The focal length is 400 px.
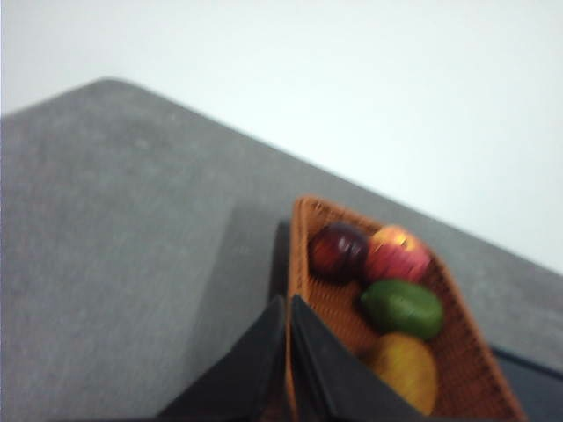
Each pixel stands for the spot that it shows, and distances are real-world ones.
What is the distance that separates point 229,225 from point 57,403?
0.261 m

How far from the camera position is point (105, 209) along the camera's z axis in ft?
1.286

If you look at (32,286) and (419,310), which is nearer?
(32,286)

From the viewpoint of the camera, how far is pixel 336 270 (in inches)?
16.02

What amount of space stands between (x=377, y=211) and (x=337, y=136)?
159mm

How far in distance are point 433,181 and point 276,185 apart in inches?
13.55

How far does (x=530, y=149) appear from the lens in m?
0.759

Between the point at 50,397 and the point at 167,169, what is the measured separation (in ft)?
1.092

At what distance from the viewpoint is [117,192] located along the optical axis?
425mm

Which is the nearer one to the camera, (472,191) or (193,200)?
(193,200)

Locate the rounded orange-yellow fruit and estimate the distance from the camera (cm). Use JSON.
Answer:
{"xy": [405, 371], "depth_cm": 29.3}

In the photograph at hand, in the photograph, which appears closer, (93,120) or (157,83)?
(93,120)

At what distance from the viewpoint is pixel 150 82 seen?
700 mm

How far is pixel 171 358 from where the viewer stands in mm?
285

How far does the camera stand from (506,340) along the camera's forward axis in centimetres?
51.6

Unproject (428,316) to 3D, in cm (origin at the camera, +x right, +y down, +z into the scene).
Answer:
(13.2, 9.8, 37.6)

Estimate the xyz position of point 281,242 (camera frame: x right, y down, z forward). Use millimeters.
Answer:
(-8, 37, 481)

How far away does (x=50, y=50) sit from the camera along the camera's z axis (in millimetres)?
671
